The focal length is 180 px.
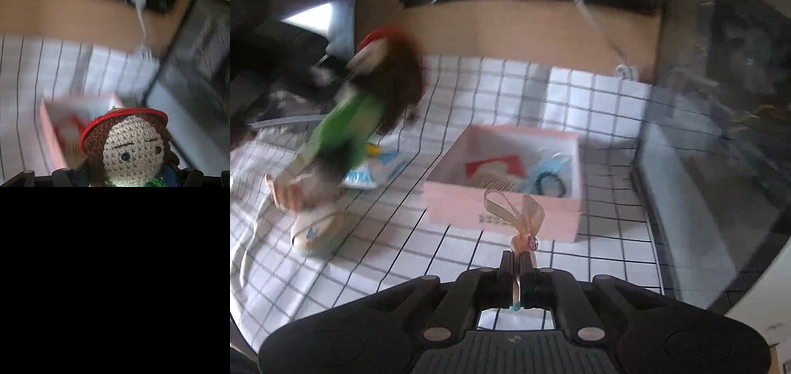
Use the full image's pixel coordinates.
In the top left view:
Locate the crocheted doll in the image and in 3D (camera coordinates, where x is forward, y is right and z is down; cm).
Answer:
[133,151], at (11.1, 1.2, 3.8)

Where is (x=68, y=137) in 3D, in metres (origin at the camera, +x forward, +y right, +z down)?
(0.375, -0.103, 0.096)

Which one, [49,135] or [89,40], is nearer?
[49,135]

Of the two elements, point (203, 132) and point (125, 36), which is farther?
point (125, 36)

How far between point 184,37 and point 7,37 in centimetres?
42.4

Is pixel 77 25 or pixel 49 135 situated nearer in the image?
pixel 49 135

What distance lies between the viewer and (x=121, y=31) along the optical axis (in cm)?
44.3

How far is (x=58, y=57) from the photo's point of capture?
39.6 centimetres

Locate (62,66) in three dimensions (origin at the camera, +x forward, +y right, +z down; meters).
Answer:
(0.409, -0.125, -0.067)

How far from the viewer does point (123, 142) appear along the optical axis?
0.372ft

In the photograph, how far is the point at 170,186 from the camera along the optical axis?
3.91 inches

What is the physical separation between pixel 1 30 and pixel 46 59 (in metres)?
0.13

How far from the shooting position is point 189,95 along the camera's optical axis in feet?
1.38

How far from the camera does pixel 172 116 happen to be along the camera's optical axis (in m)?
0.47

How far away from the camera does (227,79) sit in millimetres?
332

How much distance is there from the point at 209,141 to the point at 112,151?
348mm

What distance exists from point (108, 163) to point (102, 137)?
18 mm

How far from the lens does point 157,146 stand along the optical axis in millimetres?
114
